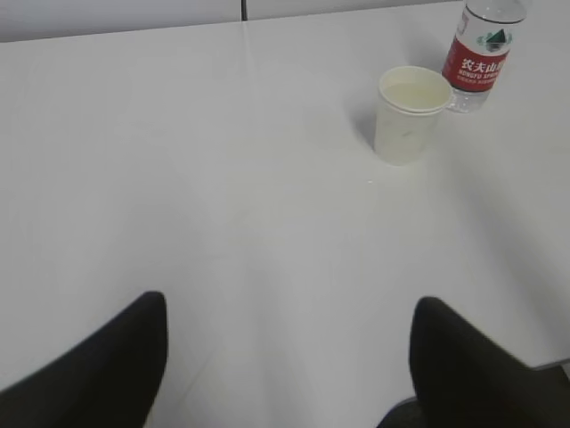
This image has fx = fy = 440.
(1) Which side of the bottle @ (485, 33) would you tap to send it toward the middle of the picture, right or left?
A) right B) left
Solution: A
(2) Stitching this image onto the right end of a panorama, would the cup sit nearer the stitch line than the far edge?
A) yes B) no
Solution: B
